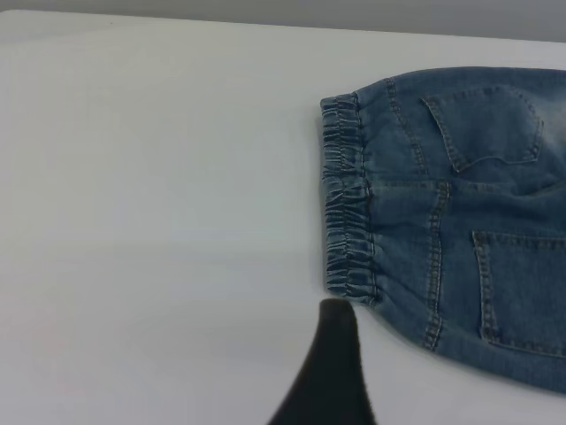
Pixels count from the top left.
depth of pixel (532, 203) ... 0.547 m
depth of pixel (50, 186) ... 0.540 m
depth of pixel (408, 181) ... 0.530 m
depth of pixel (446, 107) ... 0.640 m
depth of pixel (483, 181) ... 0.566 m
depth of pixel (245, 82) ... 0.649 m
